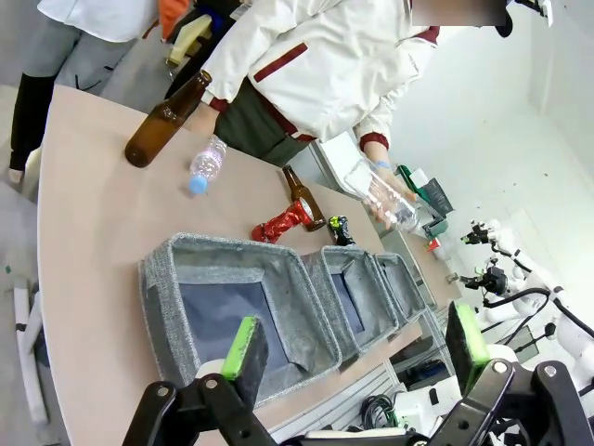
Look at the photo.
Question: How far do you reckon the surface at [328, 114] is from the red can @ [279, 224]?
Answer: 35.2 cm

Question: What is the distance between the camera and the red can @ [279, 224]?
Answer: 64.1 cm

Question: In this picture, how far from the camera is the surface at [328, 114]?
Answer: 82.2 cm

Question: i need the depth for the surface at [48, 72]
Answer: 71.3 cm

